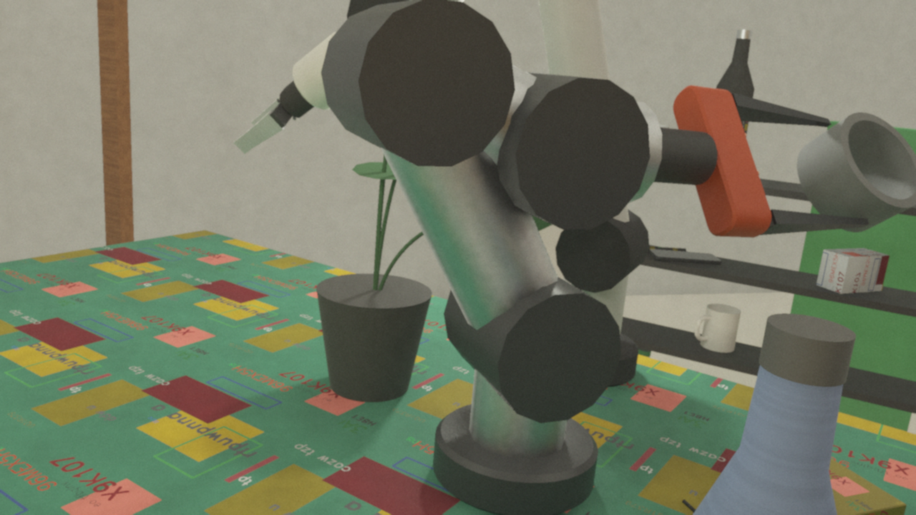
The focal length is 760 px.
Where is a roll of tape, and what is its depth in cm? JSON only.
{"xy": [843, 179], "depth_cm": 62.3}
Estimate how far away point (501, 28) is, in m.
3.490
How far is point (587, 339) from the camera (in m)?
0.532
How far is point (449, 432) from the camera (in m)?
0.591
